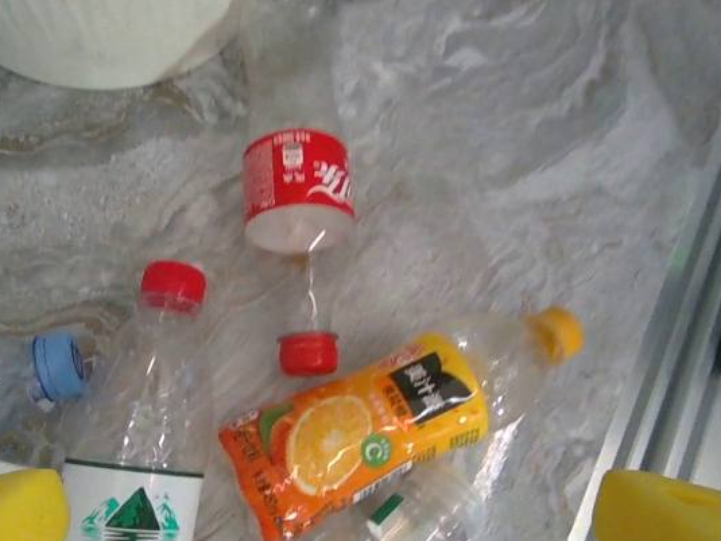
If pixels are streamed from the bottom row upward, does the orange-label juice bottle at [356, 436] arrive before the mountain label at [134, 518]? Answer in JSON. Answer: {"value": "no"}
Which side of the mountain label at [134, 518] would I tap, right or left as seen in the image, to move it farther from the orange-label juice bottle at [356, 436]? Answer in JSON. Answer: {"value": "right"}
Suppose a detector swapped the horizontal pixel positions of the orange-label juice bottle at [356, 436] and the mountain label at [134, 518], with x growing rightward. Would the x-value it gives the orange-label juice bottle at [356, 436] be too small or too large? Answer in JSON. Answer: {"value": "too small"}
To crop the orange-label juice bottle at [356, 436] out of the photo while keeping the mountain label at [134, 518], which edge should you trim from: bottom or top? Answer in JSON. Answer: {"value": "top"}
